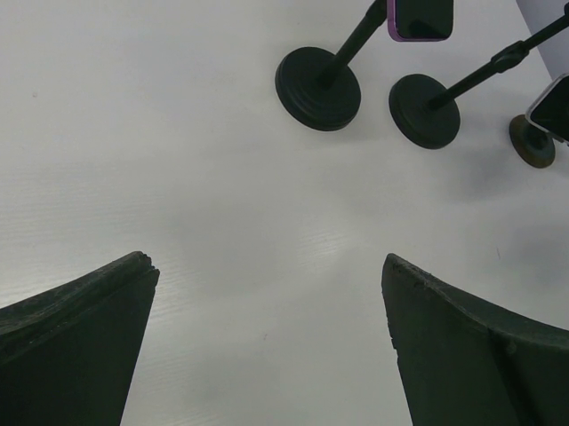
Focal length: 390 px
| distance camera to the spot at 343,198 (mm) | 448 |
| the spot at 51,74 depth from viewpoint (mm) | 363 |
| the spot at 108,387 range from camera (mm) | 109 |
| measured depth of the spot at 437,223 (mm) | 493 |
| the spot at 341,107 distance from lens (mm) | 471 |
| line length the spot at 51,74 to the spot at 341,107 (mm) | 312 |
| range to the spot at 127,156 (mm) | 367 |
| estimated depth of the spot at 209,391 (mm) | 332 |
